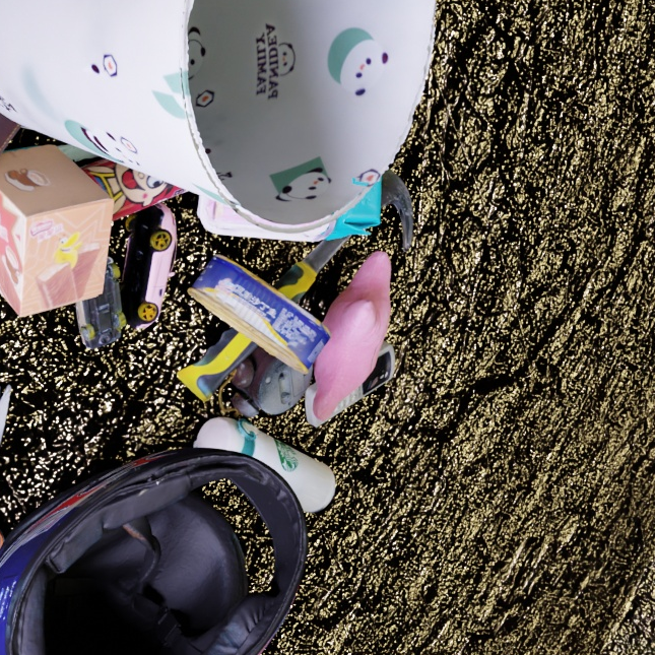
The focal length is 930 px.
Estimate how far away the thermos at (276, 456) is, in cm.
110.5
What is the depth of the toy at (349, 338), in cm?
108.5
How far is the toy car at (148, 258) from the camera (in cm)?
87.3
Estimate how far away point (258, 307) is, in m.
0.921
